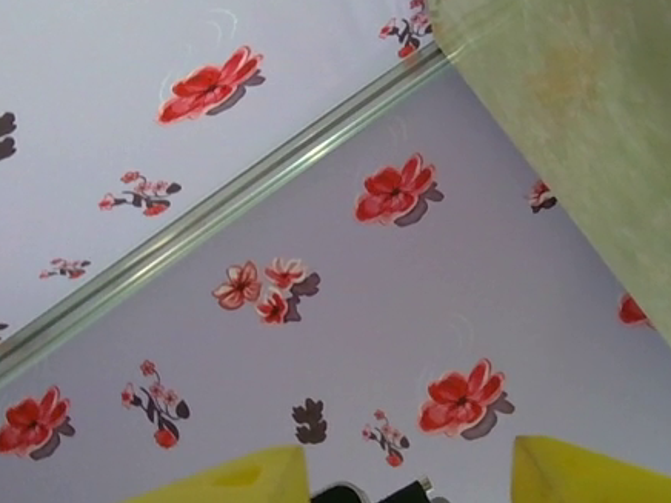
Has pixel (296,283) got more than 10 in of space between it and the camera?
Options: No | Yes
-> Yes
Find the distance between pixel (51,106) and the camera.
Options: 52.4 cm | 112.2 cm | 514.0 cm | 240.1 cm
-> 52.4 cm
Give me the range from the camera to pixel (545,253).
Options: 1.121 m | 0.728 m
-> 0.728 m
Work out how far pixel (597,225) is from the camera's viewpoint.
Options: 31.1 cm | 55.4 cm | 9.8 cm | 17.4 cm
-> 55.4 cm
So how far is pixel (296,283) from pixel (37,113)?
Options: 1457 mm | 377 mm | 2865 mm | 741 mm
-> 377 mm
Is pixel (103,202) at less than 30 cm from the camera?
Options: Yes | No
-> No
